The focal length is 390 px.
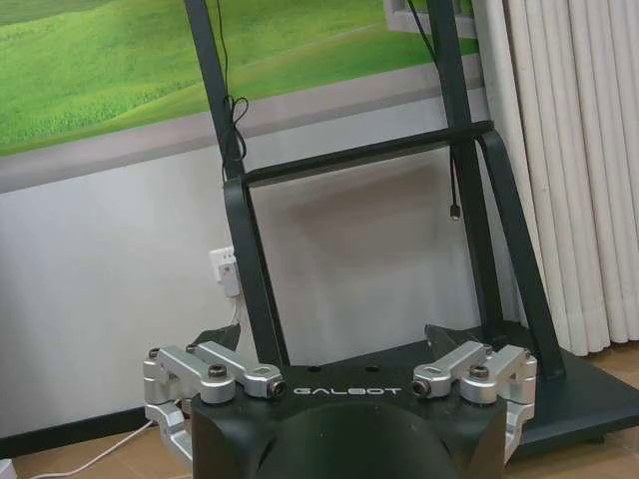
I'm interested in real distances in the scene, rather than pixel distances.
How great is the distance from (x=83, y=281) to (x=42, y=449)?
18.97 inches

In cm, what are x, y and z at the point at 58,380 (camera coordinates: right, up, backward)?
(-69.0, -37.0, -104.7)

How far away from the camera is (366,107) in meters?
0.985

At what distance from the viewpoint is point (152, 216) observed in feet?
3.277

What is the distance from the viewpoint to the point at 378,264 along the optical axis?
104.2 centimetres

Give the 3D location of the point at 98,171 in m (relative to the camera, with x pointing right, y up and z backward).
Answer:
(-0.543, 0.183, -0.978)

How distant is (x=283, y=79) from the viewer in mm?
967

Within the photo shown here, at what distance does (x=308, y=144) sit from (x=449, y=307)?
22.89 inches

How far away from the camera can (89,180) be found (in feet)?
3.215

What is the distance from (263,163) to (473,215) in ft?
1.727

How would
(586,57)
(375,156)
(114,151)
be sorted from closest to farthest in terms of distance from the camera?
(375,156) < (586,57) < (114,151)

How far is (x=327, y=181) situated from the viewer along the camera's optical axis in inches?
39.54

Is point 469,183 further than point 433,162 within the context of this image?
No

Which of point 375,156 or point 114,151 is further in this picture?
point 114,151

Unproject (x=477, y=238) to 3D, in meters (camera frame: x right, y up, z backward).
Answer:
(0.386, 0.014, -0.922)

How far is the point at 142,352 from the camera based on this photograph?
1.027 metres

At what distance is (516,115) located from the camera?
86.8cm

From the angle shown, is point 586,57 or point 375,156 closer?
point 375,156

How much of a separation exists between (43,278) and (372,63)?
1009 millimetres

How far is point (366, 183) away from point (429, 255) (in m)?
0.259

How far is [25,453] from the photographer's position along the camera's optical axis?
1056 millimetres

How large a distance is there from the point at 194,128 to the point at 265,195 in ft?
0.791

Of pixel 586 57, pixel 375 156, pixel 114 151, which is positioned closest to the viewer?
pixel 375 156
